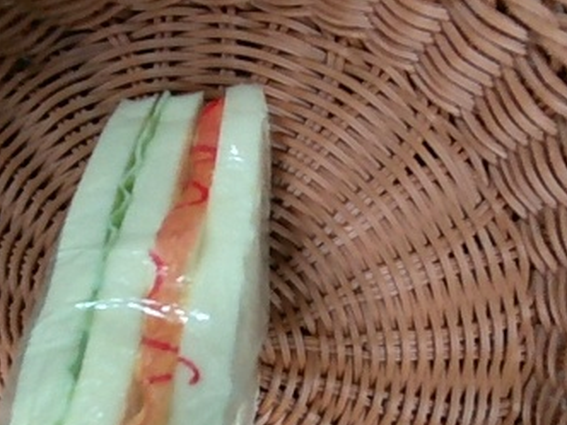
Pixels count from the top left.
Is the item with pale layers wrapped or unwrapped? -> Wrapped in clear plastic
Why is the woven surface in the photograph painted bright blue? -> The woven surface is not blue; it is brown.
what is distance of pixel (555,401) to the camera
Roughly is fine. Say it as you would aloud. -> eight inches
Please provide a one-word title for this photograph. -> Sandwich
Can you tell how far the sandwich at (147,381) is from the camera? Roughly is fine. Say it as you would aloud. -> five inches
